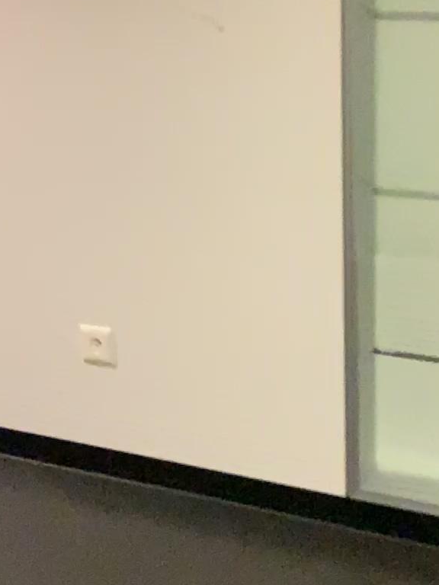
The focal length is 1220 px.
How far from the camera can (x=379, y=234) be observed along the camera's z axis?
244 centimetres

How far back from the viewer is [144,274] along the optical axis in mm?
2626

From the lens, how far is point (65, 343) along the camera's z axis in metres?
2.79

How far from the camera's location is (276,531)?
2.60 m

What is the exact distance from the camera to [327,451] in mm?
2547

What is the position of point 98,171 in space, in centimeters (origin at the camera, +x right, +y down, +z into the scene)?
(-26, -26, 260)

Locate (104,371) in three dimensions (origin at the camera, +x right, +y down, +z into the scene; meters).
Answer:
(-0.26, 0.18, 2.77)

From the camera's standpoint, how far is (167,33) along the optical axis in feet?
7.92

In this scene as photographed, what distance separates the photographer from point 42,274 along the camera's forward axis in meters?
2.76

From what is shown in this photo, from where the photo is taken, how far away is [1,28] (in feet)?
8.52

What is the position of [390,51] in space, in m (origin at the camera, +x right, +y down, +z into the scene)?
(0.33, -0.47, 2.33)

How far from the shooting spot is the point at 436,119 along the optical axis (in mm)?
2327
